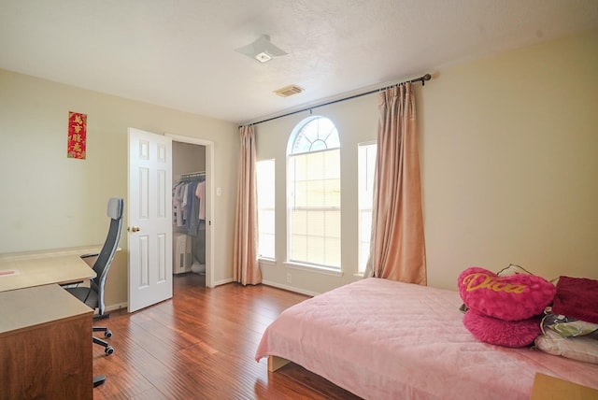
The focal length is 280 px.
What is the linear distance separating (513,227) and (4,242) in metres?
4.63

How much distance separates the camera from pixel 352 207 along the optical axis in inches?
133

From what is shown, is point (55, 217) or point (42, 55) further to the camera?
point (55, 217)

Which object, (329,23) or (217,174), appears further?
(217,174)

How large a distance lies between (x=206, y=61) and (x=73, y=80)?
5.16 feet

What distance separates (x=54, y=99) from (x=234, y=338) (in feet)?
10.1

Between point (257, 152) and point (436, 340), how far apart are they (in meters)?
3.55

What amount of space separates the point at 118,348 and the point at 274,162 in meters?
2.88

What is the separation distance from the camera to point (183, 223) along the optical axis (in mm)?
5090

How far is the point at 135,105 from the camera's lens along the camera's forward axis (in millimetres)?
3562

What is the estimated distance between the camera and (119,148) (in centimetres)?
342

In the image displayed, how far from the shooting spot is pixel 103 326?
9.56 ft

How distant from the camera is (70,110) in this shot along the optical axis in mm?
3066

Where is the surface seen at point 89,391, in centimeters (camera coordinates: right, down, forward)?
(-99, 90, 133)

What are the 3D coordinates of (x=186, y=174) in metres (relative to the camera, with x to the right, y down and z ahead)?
(-2.10, -0.48, 5.27)

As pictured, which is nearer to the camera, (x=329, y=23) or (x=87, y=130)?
(x=329, y=23)

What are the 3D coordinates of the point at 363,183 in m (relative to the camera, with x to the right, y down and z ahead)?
(0.76, -0.19, 3.37)

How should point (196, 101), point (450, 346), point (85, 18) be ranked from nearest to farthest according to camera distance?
point (450, 346)
point (85, 18)
point (196, 101)

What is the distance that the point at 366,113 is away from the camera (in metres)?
3.27

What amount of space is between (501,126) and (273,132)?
9.29 ft

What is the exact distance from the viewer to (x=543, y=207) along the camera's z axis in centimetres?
228

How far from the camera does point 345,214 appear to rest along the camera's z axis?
345 cm

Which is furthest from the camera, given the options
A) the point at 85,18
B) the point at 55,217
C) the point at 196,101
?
the point at 196,101
